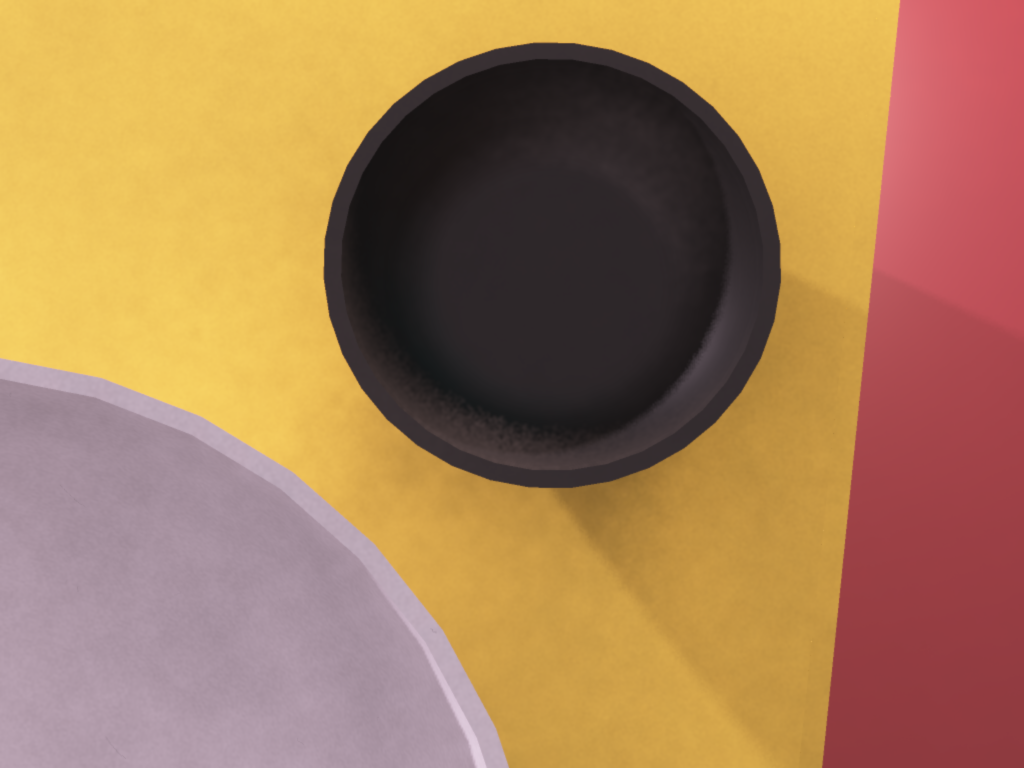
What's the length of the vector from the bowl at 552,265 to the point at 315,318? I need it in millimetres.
About 44 mm.

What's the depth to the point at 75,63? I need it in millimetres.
About 369 mm.

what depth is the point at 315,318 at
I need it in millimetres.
About 360 mm.

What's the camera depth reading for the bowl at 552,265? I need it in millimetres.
About 358 mm.

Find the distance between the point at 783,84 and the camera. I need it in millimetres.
About 368 mm.

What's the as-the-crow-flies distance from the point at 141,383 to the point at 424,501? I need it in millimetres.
About 55 mm.

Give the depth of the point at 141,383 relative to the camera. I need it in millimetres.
About 358 mm.

